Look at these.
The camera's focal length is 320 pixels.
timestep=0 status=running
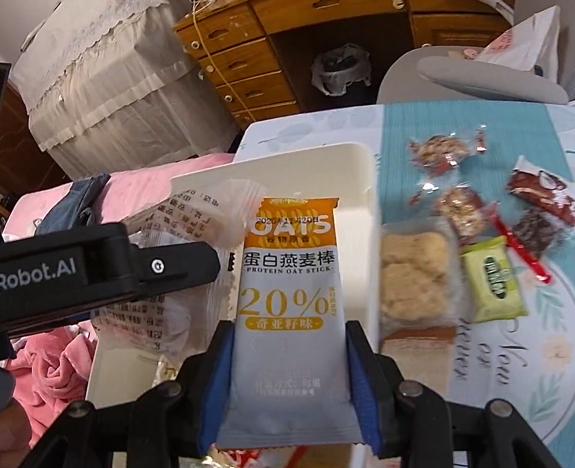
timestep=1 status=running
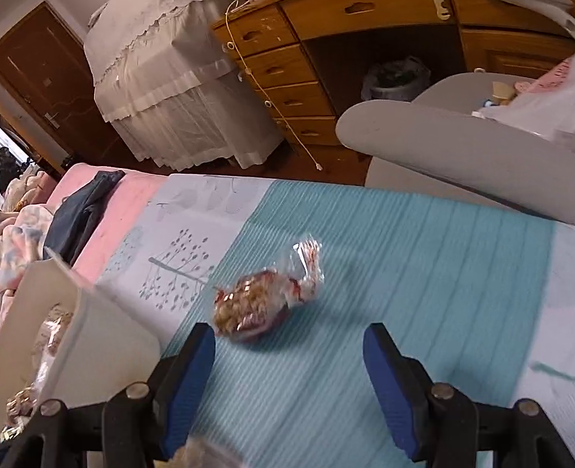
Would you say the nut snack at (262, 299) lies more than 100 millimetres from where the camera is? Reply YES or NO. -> YES.
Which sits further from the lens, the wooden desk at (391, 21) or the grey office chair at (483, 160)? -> The wooden desk.
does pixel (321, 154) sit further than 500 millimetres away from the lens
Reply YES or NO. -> YES.
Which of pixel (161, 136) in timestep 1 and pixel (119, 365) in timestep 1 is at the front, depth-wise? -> Pixel (119, 365) in timestep 1.
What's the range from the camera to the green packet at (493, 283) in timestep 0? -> ~214 millimetres.
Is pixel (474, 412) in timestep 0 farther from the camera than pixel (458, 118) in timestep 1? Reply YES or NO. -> NO.
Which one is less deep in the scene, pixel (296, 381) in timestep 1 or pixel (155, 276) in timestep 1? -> Pixel (296, 381) in timestep 1.
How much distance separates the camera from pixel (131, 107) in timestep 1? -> ~1573 millimetres.
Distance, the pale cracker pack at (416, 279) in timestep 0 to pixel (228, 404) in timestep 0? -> ~185 millimetres.
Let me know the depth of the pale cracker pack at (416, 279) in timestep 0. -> ~232 millimetres.
